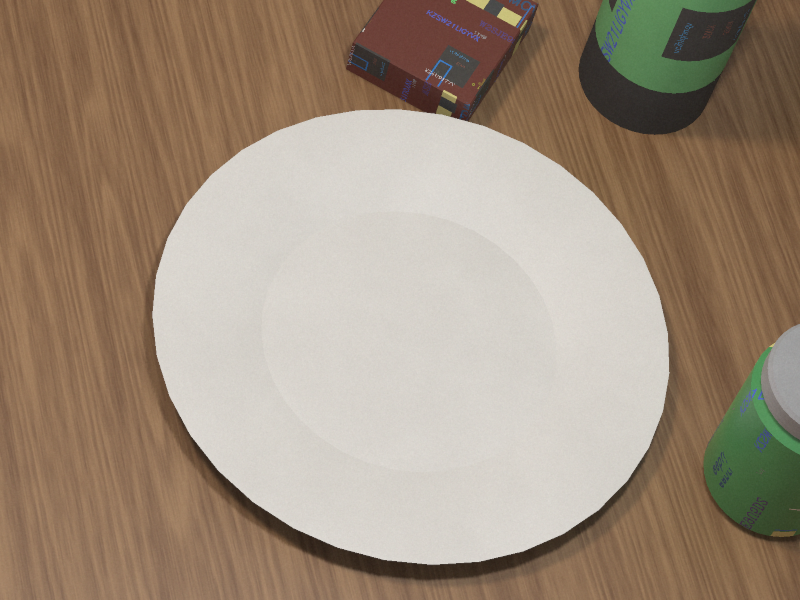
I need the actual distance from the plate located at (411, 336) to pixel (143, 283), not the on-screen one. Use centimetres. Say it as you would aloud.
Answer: Fourteen centimetres.
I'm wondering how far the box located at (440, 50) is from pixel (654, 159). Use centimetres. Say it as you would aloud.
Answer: Thirteen centimetres.
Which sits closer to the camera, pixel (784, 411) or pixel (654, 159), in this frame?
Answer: Pixel (784, 411).
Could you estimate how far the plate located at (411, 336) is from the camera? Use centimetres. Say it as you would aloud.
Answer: One hundred twenty-seven centimetres.
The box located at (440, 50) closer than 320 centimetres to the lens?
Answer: Yes.
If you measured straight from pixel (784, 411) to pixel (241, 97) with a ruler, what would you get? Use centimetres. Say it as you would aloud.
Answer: Thirty-six centimetres.
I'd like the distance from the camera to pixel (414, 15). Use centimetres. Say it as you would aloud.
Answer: One hundred thirty-five centimetres.
